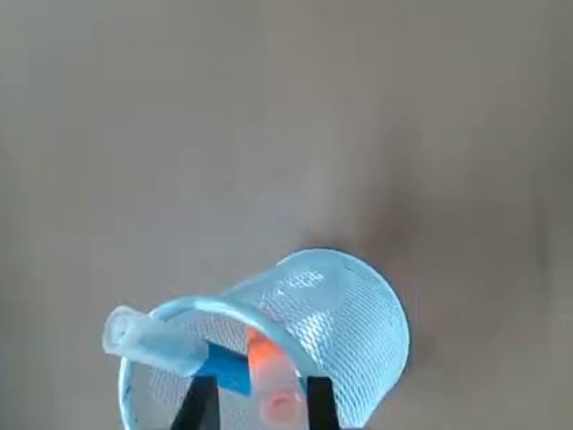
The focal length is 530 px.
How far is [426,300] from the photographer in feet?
0.770

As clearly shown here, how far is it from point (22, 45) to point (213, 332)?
242 mm

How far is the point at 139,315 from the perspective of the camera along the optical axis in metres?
0.170

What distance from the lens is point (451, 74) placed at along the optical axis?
217 millimetres

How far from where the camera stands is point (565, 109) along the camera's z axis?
0.655 feet

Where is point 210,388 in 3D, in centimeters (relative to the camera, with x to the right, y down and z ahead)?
(-2.0, 4.7, 14.1)

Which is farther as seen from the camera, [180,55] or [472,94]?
[180,55]

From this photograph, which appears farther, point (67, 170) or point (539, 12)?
point (67, 170)

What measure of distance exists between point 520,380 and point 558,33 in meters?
0.142

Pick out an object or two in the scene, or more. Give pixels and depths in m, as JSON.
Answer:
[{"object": "orange pencil", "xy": [267, 366], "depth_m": 0.172}, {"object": "blue pen", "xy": [221, 364], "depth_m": 0.186}, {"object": "blue cup", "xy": [324, 309], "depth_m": 0.198}]

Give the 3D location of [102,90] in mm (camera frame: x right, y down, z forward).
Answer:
(-105, -71, 303)

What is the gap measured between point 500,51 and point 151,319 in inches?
6.54

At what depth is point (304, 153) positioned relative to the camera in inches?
9.90

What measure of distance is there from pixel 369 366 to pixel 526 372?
72 mm

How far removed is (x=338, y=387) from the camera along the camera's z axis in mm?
179

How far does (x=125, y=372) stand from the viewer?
0.650 ft

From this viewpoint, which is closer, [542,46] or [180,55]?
[542,46]

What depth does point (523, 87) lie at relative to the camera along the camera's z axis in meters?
0.205
